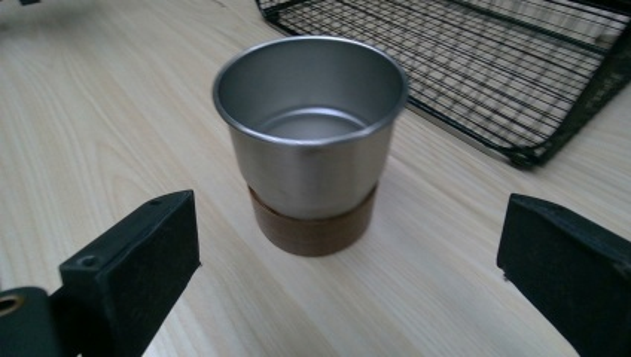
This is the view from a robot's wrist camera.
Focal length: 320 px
Question: The cup length? Roughly is fine.
Answer: 10cm

Question: What width must the gripper clear to close on the cup? Roughly is fine.
Answer: 7cm

